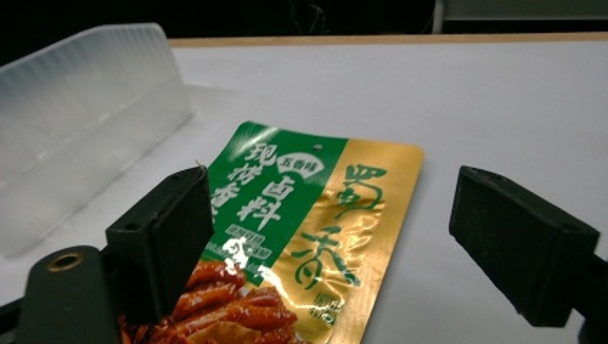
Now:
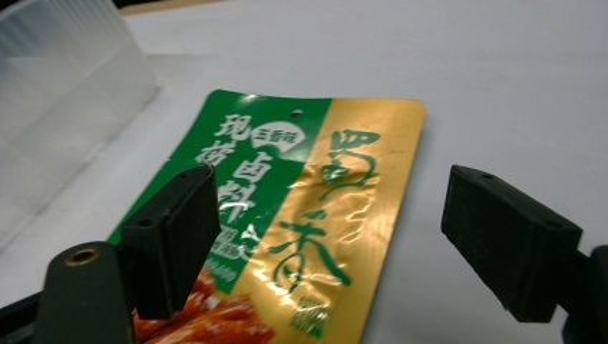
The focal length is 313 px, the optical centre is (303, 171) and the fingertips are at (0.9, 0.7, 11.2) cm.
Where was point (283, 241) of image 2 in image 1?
[304, 248]
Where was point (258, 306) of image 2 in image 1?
[283, 297]
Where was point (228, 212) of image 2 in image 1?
[258, 222]
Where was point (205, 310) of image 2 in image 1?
[239, 297]
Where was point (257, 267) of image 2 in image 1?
[282, 267]
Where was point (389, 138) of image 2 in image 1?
[394, 174]
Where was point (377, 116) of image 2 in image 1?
[385, 156]
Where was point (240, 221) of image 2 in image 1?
[267, 229]
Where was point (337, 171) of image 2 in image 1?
[350, 197]
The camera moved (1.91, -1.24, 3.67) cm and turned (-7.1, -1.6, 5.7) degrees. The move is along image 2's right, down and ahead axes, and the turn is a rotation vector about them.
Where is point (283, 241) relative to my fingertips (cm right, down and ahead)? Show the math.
In image 1: (304, 248)
Lens distortion: small
With the camera's turn undone = (304, 248) rotated by (7.1, 1.6, -5.7) degrees = (318, 207)
Disparity in x = 318 - 283 = 35 px
Pixels from centre = 318 - 303 = 15 px
Depth = (focal length × move right - pixels from centre × move ahead) / disparity = (313 × 1.91 - 15 × 3.67) / 35 = (597.83 - 55.05) / 35 = 542.78 / 35 = 15.5 cm
Right of the camera = (x - centre x) × depth / focal length = (283 - 303) × 15.5 / 313 = -1.0 cm
Down from the camera = (y - centre y) × depth / focal length = (241 - 171) × 15.5 / 313 = 3.5 cm
From the fingertips = (right, down, depth) - fingertips = (-1.0, 3.5, 15.5) - (0.9, 0.7, 11.2) = (-1.9, 2.8, 4.3) cm
Is that point where the fingertips would close? no
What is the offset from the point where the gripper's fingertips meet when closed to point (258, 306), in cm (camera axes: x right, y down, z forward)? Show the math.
In image 1: (283, 297)
Lens distortion: small
With the camera's turn undone = (283, 297) rotated by (7.1, 1.6, -5.7) degrees = (303, 255)
Disparity in y = 255 - 306 = -51 px
Pixels from centre = 255 - 171 = 84 px
Depth = (focal length × move down - pixels from centre × move ahead) / disparity = (313 × (-1.24) - 84 × 3.67) / (-51) = (-388.12 - 308.28) / (-51) = -696.4 / (-51) = 13.7 cm
Right of the camera = (x - centre x) × depth / focal length = (258 - 303) × 13.7 / 313 = -2.0 cm
Down from the camera = (y - centre y) × depth / focal length = (306 - 171) × 13.7 / 313 = 5.9 cm
From the fingertips = (right, down, depth) - fingertips = (-2.0, 5.9, 13.7) - (0.9, 0.7, 11.2) = (-2.9, 5.2, 2.5) cm
Is that point where the fingertips would close? no
